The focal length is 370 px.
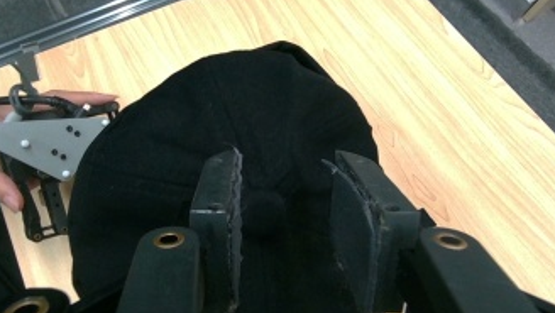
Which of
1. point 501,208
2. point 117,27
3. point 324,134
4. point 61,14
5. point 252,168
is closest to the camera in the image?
point 252,168

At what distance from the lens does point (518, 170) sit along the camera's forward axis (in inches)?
17.36

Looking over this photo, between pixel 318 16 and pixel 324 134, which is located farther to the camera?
pixel 318 16

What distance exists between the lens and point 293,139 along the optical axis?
13.2 centimetres

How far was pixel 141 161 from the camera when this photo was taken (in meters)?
0.139

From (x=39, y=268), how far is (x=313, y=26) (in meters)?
0.429

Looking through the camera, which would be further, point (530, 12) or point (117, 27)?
point (530, 12)

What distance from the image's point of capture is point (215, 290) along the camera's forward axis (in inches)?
3.05

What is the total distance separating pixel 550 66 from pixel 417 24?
1.106m

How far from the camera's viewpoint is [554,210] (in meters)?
0.424

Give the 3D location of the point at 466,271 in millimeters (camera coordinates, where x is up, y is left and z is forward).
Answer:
(-19, -31, 63)

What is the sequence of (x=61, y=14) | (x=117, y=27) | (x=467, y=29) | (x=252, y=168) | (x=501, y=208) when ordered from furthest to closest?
(x=467, y=29), (x=61, y=14), (x=117, y=27), (x=501, y=208), (x=252, y=168)

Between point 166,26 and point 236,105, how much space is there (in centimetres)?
38.6

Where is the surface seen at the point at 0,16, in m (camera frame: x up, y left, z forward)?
(0.475, 0.935, 1.178)

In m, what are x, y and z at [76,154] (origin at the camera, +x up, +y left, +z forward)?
(0.001, 0.155, 0.275)

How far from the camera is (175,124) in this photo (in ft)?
0.473

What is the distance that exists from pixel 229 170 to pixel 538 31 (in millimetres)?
1674

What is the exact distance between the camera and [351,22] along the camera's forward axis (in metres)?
0.508

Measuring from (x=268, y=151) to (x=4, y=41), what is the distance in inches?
55.03

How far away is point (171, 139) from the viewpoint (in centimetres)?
14.1

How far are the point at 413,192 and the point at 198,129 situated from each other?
0.331m

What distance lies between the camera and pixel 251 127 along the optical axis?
14.0cm

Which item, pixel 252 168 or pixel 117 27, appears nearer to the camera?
pixel 252 168
